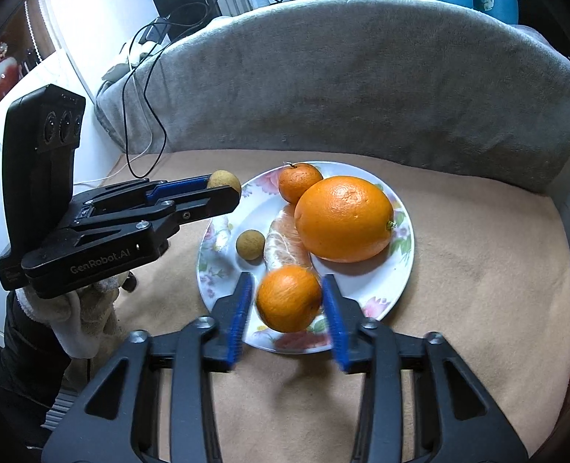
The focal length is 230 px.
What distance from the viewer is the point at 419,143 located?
0.200 metres

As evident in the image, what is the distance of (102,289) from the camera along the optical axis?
0.108 metres

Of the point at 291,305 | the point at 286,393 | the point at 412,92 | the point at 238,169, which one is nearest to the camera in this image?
the point at 291,305

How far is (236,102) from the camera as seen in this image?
0.814ft

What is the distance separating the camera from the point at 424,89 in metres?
0.148

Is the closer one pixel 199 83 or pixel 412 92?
pixel 412 92

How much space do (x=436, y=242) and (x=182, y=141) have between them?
16.04 inches

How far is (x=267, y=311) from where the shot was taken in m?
0.107

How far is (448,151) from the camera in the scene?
0.187m

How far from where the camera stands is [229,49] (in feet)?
0.599

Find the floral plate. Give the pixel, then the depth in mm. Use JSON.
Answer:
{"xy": [401, 255], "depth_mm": 145}

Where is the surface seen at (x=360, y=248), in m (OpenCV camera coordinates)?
(0.049, 0.011, 0.141)

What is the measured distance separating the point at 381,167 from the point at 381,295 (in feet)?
0.519

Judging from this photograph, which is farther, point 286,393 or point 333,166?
point 333,166

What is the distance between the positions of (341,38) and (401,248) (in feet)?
0.609

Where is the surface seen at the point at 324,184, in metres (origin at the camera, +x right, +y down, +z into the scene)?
(0.028, -0.033, 0.155)

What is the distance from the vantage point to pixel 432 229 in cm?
17.5

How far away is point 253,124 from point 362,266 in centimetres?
22.2
